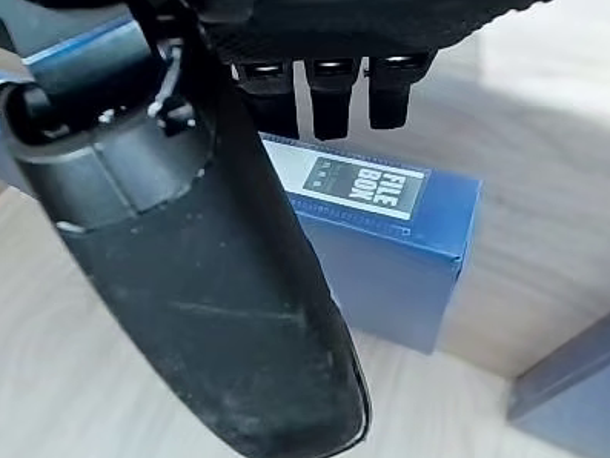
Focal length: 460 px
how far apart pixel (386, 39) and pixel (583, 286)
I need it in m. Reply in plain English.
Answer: The actual distance between pixel (386, 39) and pixel (583, 286) is close to 0.263m.
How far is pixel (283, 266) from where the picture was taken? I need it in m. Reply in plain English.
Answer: From the viewpoint of this photo, pixel (283, 266) is 0.070m away.
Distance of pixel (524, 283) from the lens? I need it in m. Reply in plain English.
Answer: The image puts pixel (524, 283) at a depth of 0.299m.
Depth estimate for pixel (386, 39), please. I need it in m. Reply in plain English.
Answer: Pixel (386, 39) lies at roughly 0.072m from the camera.
